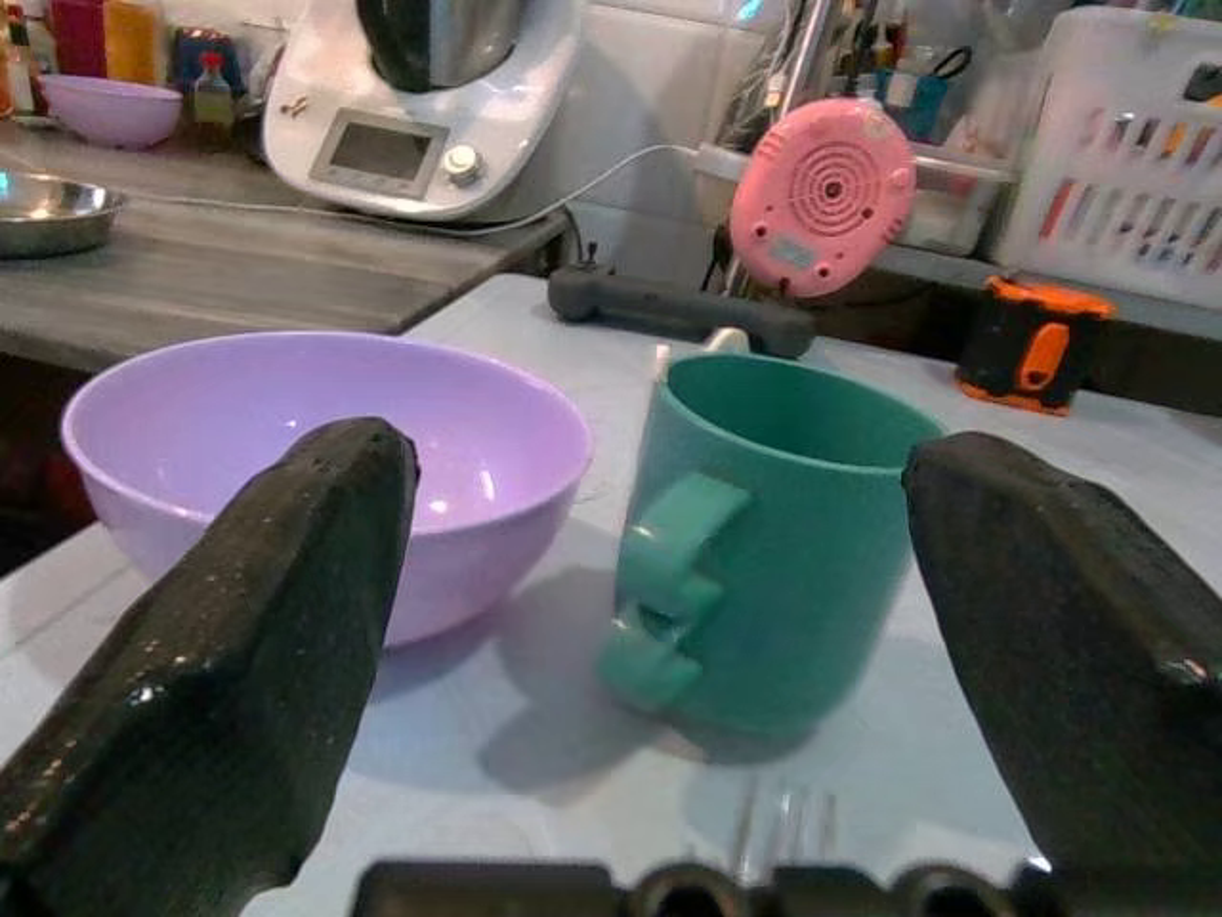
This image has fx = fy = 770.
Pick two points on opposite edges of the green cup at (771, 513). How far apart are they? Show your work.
Physical size: about 11.2 cm
Edge pixels: (719, 725), (808, 367)
Size in the image = sqrt((808 - 719)^2 + (725 - 367)^2) = 369 px
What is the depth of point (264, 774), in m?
0.063
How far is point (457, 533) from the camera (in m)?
0.182
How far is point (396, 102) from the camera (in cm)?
78.2
